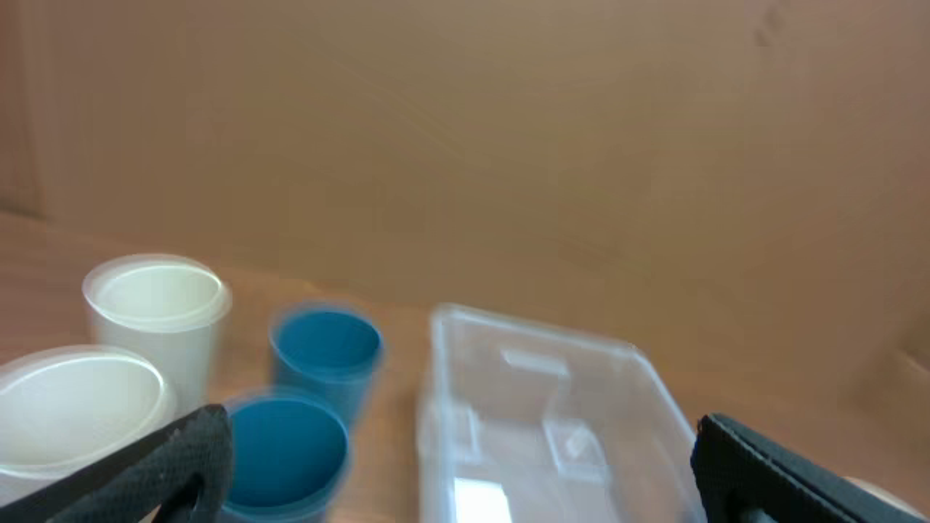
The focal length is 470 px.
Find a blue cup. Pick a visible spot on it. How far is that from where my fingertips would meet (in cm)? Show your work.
Where the fingertips would meet: at (462, 430), depth ≈ 9.5 cm
Blue cup: at (327, 343), depth ≈ 43.3 cm
Forward = object depth - fingertip depth = 43.3 - 9.5 = 33.8 cm
Right of the fingertips ≈ -12.7 cm
Down from the fingertips ≈ 4.0 cm
Straight-line distance = √(forward² + right² + down²) = √(33.8² + (-12.7)² + 4.0²) = 36.3 cm
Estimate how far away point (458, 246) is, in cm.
72.6
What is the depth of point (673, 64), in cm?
61.6
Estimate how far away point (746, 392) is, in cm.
87.6
